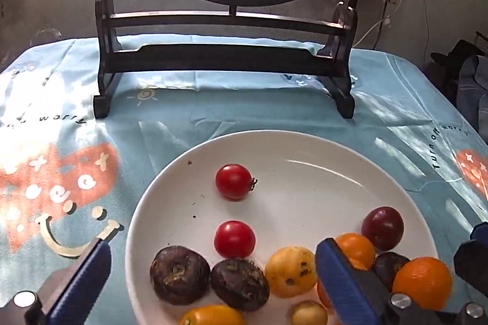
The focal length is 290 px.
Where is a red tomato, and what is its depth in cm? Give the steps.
Pixel: (234, 237)
Edge pixels: (214, 239), (255, 239)
Apparent span = 255 - 214 = 41 px
Physical span: about 3.1 cm
Depth = focal length * physical span / apparent span = 290 * 3.1 / 41 = 21.9 cm
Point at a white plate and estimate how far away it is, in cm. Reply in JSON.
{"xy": [315, 191], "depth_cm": 27.0}
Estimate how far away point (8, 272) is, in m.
0.187
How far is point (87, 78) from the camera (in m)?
0.423
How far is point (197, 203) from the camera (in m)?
0.253
